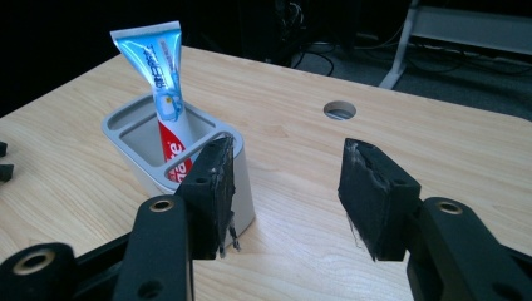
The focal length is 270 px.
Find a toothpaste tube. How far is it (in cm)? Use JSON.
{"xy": [148, 44], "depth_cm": 23.9}
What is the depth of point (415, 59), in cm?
175.1
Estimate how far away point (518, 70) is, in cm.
156.9
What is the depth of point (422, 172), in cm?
32.7
